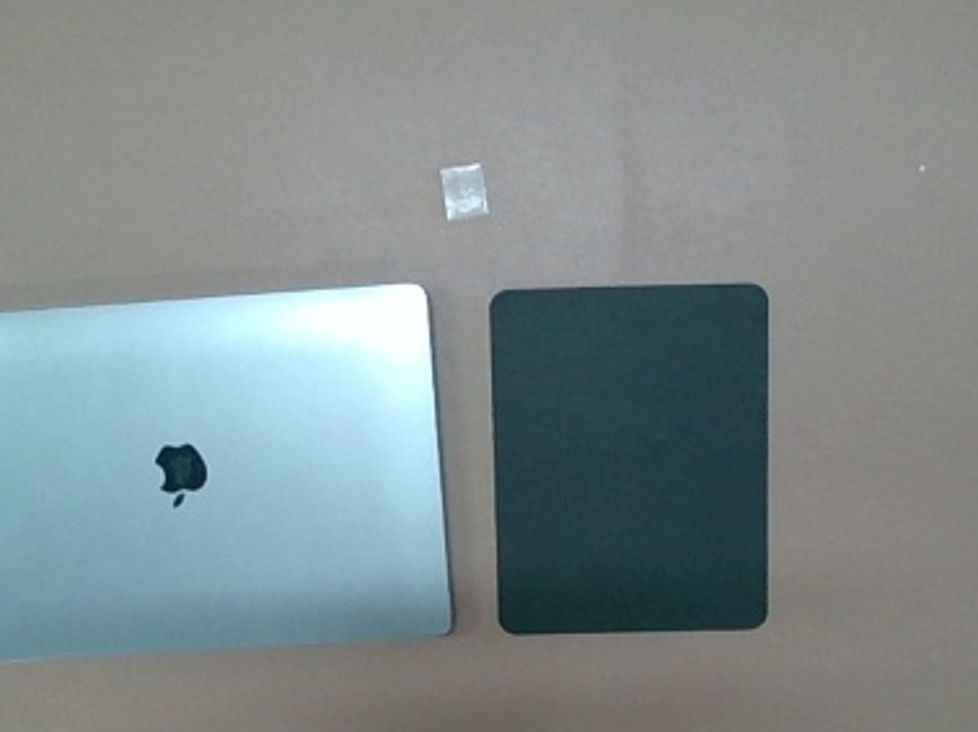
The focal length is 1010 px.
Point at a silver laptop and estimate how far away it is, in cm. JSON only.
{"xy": [177, 474], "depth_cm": 59.8}
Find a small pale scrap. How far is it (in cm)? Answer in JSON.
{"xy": [464, 182], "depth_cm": 58.2}
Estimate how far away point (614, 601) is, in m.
0.61
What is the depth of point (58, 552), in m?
0.61
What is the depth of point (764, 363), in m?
0.59
